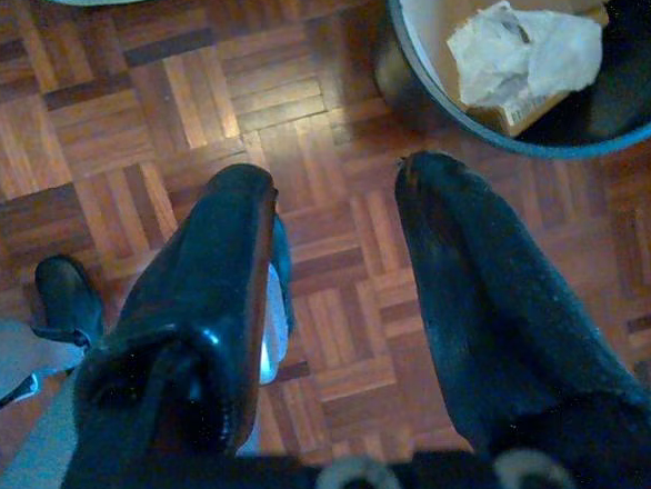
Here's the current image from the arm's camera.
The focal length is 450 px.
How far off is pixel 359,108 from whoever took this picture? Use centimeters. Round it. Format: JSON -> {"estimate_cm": 63}
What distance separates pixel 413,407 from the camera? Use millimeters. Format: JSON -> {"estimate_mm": 704}
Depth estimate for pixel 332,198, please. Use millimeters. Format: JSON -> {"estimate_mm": 652}
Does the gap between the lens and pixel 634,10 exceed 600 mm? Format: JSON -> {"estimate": false}
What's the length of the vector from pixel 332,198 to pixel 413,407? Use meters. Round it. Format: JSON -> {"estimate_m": 0.35}
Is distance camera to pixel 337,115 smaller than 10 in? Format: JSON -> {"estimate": false}
